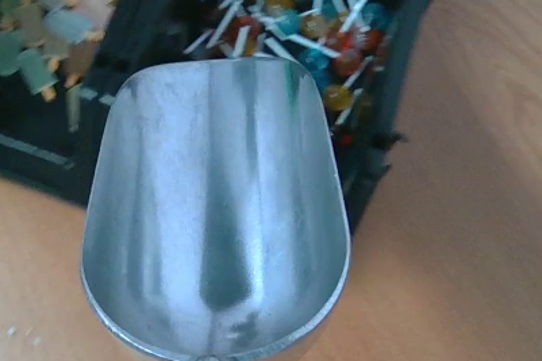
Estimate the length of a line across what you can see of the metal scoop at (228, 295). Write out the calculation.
True size: about 5.0 cm
Edge pixels: (104, 322), (346, 271)
Size in pixels = sqrt((346 - 104)^2 + (322 - 271)^2) = 247 px
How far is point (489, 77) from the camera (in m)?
0.299
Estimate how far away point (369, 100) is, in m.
0.232
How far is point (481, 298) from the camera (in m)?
0.270
